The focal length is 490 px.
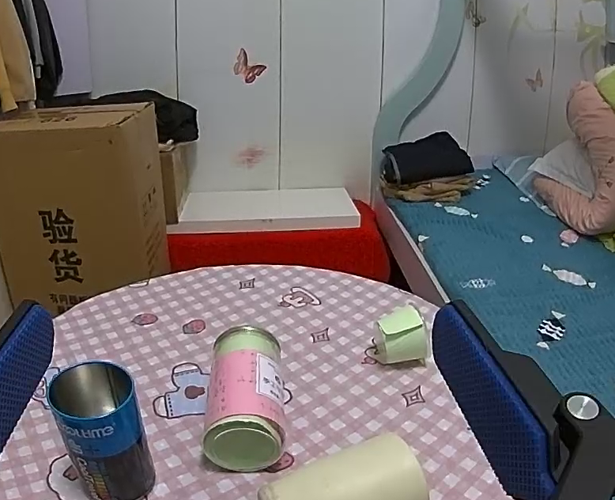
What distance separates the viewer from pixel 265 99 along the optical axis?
1801 mm

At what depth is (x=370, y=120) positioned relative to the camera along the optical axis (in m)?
1.884

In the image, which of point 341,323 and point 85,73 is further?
point 85,73

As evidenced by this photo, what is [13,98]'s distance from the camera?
119.9 centimetres

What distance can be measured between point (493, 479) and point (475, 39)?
1.813 m

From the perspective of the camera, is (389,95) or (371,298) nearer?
(371,298)

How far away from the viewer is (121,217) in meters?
1.191

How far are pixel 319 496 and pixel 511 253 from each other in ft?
4.027

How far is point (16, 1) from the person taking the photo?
1230 mm

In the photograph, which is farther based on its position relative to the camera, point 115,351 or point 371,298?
point 371,298

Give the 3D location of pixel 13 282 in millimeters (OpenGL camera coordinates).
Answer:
(-861, -125, -1259)

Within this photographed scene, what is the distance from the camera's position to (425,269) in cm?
136.5

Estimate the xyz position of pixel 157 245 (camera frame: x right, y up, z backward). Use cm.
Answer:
(-45.2, 0.7, -143.1)

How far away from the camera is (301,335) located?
57.9cm

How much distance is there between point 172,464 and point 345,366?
0.215 m

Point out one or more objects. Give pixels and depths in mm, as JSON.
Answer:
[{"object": "cream cup", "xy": [345, 496], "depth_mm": 297}, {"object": "blue metal cup", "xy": [102, 435], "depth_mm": 300}, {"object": "cardboard box", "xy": [75, 204], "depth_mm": 1157}, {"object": "small green cup", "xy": [401, 332], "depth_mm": 498}, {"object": "bed", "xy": [598, 291], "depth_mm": 1146}]

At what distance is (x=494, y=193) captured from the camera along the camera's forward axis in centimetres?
179.0

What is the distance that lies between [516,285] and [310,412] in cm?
92.8
